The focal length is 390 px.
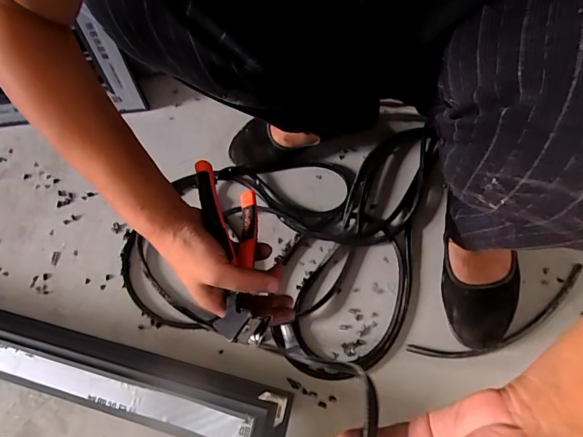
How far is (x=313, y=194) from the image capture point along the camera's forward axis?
0.62 meters

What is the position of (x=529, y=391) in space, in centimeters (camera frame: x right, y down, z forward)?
(14.6, 10.7, 25.1)

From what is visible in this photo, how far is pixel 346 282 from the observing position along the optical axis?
1.843ft

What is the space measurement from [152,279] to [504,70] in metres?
0.51

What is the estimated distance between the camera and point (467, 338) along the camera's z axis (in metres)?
0.51

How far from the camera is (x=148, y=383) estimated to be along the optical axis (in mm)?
421

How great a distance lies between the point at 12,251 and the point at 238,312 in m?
0.46

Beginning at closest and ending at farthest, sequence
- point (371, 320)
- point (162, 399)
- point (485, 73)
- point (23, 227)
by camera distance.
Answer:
point (485, 73) → point (162, 399) → point (371, 320) → point (23, 227)

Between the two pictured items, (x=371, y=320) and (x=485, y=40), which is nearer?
(x=485, y=40)

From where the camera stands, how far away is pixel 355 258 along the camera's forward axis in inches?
22.62

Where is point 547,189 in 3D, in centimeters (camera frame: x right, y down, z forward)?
(11.7, -1.3, 18.8)

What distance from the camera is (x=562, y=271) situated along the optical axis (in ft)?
1.86

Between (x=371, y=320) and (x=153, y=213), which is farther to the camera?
(x=371, y=320)

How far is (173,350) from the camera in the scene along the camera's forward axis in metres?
0.53

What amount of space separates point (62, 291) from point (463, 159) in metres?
0.57

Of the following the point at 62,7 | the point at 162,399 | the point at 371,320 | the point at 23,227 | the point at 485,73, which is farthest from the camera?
the point at 23,227

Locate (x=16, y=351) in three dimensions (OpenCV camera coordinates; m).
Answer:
(-0.319, 0.154, 0.438)

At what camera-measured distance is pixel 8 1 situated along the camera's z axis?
0.28 m

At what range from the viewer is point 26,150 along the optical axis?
0.67m

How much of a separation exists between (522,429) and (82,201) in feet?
2.07

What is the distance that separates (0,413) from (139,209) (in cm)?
40.5

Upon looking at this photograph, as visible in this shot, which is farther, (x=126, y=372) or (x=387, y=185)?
(x=387, y=185)
